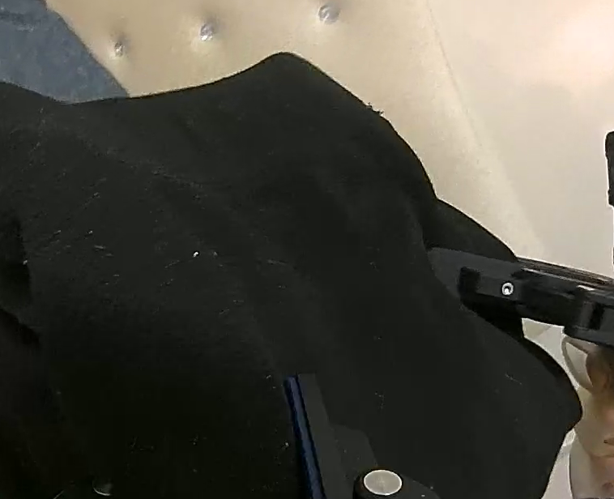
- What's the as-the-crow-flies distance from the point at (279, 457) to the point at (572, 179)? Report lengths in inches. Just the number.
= 16.1
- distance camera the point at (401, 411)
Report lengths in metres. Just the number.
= 0.156
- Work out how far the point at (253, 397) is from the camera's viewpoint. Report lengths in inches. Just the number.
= 3.5
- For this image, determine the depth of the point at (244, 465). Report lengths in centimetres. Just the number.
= 8.2
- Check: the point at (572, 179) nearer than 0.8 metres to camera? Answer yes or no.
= yes
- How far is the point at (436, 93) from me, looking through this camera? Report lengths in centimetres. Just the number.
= 41.7
